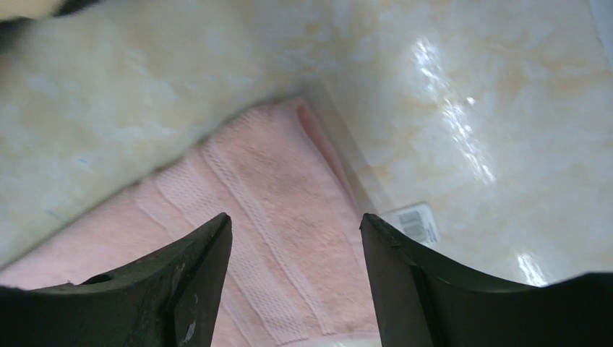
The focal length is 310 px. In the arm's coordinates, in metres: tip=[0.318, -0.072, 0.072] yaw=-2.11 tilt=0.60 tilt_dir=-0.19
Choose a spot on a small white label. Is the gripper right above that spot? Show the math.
Small white label: at (411, 220)
Spot straight below the gripper: (320, 181)
Gap right in the image ≈ 0.060 m
Gap up in the image ≈ -0.024 m
Image right, in the arm's axes = (cos(yaw), sin(yaw)) = (cos(-2.11), sin(-2.11)) = (-0.513, -0.858)
Image up, in the arm's axes = (-sin(yaw), cos(yaw)) = (0.858, -0.513)
Move = gap right × image right + gap up × image up = 0.060 × (-0.513, -0.858) + (-0.024) × (0.858, -0.513) = (-0.051, -0.039) m
Goal = tip + move = (0.318, -0.072) + (-0.051, -0.039) = (0.267, -0.111) m
Length of the move = √((-0.051)² + (-0.039)²) = 0.064 m
Lined up (within 0.02 m)? 0.064 ≥ 0.02, so no
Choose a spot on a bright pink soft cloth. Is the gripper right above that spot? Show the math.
Bright pink soft cloth: at (262, 175)
Spot straight below the gripper: (320, 181)
Gap right in the image ≈ -0.039 m
Gap up in the image ≈ 0.001 m
Image right, in the arm's axes = (cos(yaw), sin(yaw)) = (cos(-2.11), sin(-2.11)) = (-0.513, -0.858)
Image up, in the arm's axes = (-sin(yaw), cos(yaw)) = (0.858, -0.513)
Move = gap right × image right + gap up × image up = -0.039 × (-0.513, -0.858) + 0.001 × (0.858, -0.513) = (0.021, 0.033) m
Goal = tip + move = (0.318, -0.072) + (0.021, 0.033) = (0.339, -0.039) m
Length of the move = √(0.021² + 0.033²) = 0.039 m
Lined up (within 0.02 m)? 0.039 ≥ 0.02, so no
